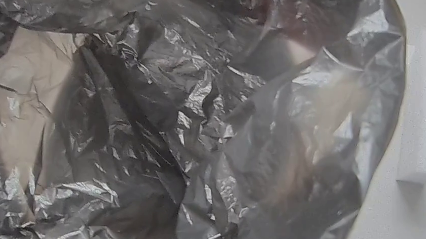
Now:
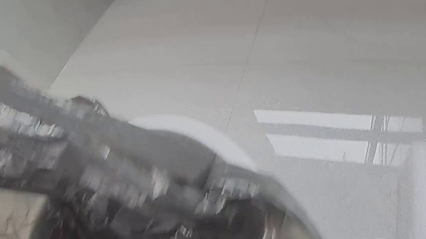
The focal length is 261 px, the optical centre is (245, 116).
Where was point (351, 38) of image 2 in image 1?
out of view
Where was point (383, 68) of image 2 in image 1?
out of view
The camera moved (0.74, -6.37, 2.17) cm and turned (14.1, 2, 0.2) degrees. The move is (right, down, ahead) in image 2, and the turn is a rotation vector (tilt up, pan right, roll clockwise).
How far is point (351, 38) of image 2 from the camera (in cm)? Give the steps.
In image 1: out of view, so can't triangulate
Estimated depth ≈ 49.6 cm
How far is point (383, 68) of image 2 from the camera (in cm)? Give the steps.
In image 1: out of view, so can't triangulate
Estimated depth ≈ 43.5 cm
